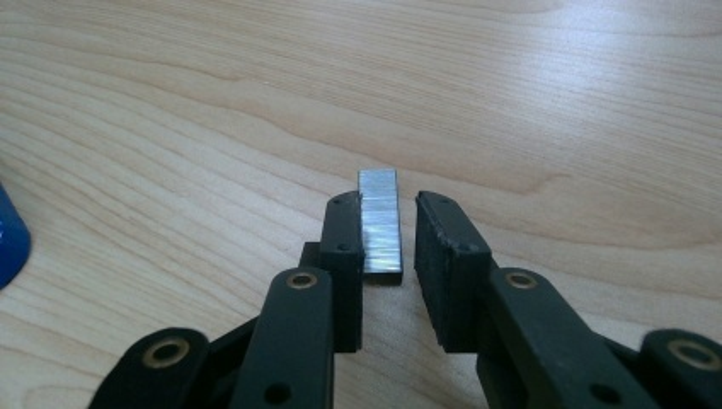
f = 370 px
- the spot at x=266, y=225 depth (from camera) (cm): 12.6
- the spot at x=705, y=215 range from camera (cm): 11.7
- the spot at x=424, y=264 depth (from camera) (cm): 8.8
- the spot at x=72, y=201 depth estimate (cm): 13.8
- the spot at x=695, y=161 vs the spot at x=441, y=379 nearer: spot at x=441, y=379
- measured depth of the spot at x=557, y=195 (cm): 12.4
